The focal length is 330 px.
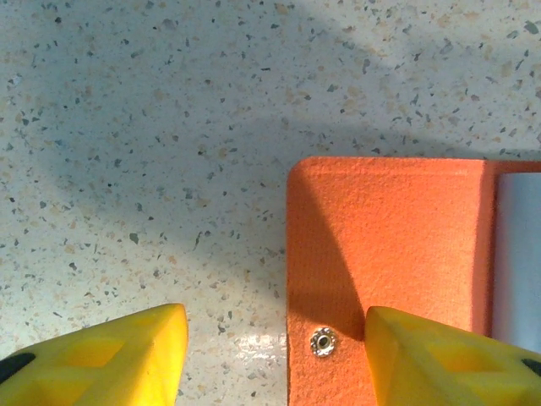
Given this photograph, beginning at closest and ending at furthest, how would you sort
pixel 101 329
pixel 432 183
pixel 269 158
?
pixel 101 329, pixel 432 183, pixel 269 158

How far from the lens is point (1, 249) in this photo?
12.9 centimetres

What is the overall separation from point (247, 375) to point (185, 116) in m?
0.099

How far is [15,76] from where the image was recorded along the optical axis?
0.408 ft

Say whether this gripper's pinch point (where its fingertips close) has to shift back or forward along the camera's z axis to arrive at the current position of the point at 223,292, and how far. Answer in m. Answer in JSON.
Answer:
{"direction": "forward", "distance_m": 0.029}

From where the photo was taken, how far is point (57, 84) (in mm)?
123

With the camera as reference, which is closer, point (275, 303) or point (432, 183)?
point (432, 183)

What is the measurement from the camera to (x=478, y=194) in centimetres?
9.8

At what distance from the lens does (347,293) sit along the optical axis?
0.306 feet

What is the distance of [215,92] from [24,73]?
75 mm

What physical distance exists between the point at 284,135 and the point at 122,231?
7.1 cm

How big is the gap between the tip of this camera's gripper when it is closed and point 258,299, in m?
0.029

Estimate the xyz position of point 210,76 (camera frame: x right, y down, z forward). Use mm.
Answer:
(-21, -45, 118)

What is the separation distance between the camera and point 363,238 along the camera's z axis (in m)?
0.093

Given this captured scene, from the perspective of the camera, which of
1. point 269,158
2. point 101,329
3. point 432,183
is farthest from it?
point 269,158

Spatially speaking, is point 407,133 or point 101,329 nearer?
point 101,329

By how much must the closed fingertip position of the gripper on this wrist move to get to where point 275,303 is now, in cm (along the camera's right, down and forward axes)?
(0.0, 0.3, 2.8)

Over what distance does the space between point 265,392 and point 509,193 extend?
0.356 ft

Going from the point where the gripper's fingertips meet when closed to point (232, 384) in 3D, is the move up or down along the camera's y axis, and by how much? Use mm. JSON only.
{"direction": "down", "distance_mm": 35}

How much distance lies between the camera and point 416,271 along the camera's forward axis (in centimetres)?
9.6

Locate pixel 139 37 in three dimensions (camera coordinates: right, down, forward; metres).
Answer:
(-0.048, -0.060, 0.119)

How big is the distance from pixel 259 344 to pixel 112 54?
0.396ft

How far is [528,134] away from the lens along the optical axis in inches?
4.33

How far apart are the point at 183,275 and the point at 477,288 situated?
99 mm

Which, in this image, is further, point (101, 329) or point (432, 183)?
point (432, 183)

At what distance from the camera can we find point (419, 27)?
11.1 centimetres

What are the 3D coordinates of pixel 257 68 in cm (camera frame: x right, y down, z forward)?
(-0.5, -4.7, 11.6)
